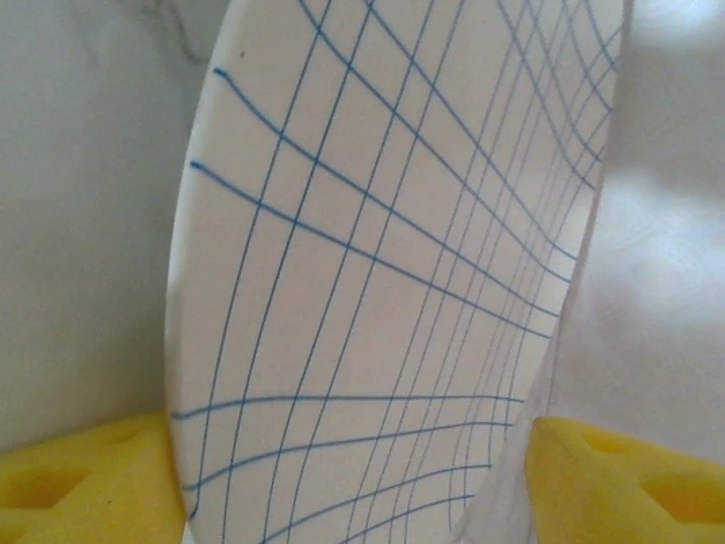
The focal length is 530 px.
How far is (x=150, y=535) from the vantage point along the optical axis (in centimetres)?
7.7

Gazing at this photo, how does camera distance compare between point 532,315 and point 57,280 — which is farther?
point 532,315

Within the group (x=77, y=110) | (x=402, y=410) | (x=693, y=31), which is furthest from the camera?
(x=693, y=31)

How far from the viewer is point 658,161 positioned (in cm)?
27.4

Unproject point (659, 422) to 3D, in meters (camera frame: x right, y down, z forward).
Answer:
(0.202, 0.103, 0.359)

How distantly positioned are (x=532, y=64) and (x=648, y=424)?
0.30m

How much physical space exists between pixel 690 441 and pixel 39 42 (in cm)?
41.2

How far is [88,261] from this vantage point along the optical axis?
0.07 m

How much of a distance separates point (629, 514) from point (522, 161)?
0.461 ft

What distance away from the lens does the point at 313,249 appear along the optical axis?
0.10m

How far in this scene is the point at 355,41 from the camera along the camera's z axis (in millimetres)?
92

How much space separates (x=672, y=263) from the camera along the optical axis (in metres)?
0.30

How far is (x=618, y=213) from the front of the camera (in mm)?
300

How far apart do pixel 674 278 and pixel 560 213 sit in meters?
0.11

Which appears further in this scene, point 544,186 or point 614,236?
point 614,236

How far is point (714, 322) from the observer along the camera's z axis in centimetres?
30.0

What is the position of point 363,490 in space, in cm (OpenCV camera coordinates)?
(0.0, 6.1, 14.7)

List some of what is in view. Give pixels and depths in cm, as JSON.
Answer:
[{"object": "blue-grid plate", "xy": [386, 225], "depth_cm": 11.7}]
